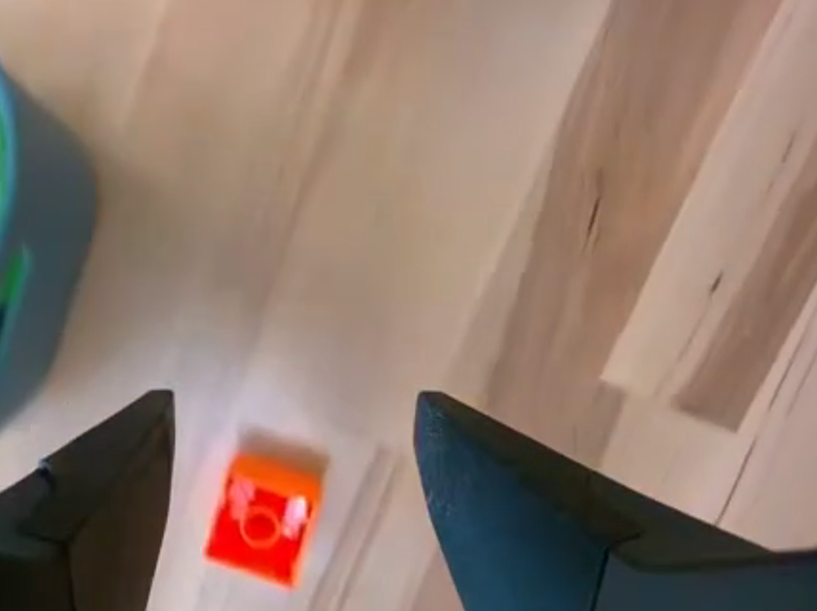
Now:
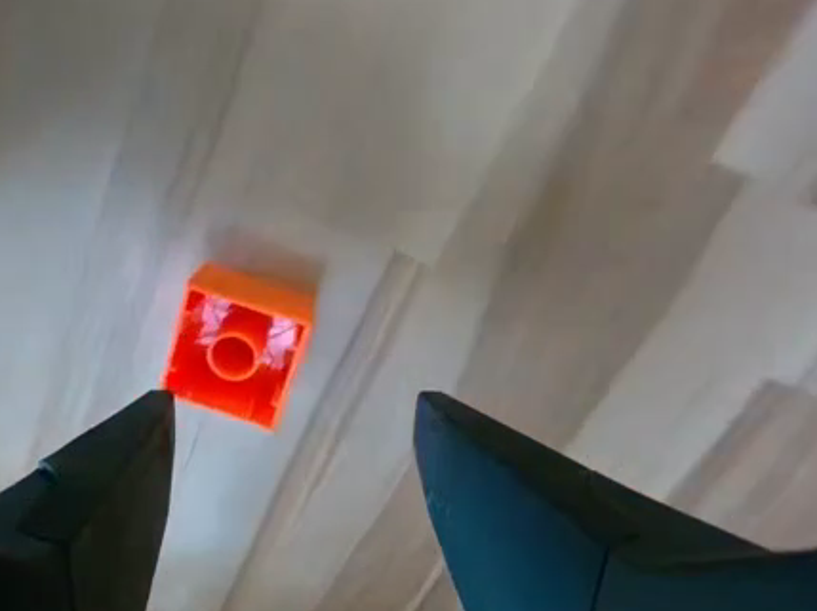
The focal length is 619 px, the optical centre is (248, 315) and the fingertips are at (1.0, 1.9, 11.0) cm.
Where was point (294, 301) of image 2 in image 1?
[305, 484]
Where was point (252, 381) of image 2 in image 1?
[274, 548]
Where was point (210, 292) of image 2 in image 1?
[240, 478]
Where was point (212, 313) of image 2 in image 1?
[242, 495]
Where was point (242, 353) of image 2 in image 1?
[266, 525]
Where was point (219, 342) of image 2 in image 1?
[249, 518]
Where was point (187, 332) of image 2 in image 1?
[225, 509]
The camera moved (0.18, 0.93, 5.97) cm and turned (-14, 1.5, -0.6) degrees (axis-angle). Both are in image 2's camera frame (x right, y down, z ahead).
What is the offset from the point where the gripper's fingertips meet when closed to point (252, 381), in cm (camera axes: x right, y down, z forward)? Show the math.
Same point in image 1: (274, 548)
Lens distortion: small
With the camera's turn undone = (274, 548) rotated by (14, -1.5, 0.6) degrees = (255, 387)
Shift in y = 387 - 381 = 6 px, too small to triangulate
Estimated depth ≈ 15.8 cm
Right of the camera = (x - centre x) * depth / focal length = (252 - 248) * 15.8 / 619 = 0.1 cm
Down from the camera = (y - centre y) * depth / focal length = (381 - 315) * 15.8 / 619 = 1.7 cm
From the fingertips = (right, down, depth) - fingertips = (0.1, 1.7, 15.8) - (1.0, 1.9, 11.0) = (-0.9, -0.2, 4.8) cm
Between the fingers? no
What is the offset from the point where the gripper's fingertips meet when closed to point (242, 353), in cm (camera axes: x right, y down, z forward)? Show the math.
Same point in image 1: (266, 525)
Lens distortion: small, but the shift is too small to rely on once the turn is undone
Estimated depth ≈ 15.7 cm
Right of the camera = (x - centre x) * depth / focal length = (242 - 248) * 15.7 / 619 = -0.2 cm
Down from the camera = (y - centre y) * depth / focal length = (353 - 315) * 15.7 / 619 = 1.0 cm
From the fingertips = (right, down, depth) - fingertips = (-0.2, 1.0, 15.7) - (1.0, 1.9, 11.0) = (-1.2, -0.9, 4.7) cm
Between the fingers? no
